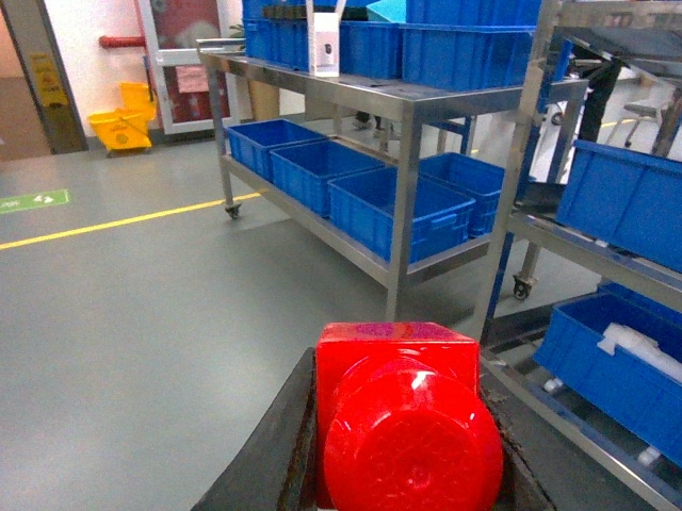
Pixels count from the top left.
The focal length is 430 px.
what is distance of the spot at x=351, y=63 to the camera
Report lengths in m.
1.547 m.

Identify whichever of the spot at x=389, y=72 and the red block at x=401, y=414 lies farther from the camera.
The spot at x=389, y=72.

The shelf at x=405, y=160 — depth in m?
1.092 m.

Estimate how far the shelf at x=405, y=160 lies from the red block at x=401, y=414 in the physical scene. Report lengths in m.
1.078 m.

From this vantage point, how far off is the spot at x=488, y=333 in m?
1.189 m.

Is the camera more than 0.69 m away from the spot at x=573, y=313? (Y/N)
Y.

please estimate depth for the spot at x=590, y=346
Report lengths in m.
1.024 m.

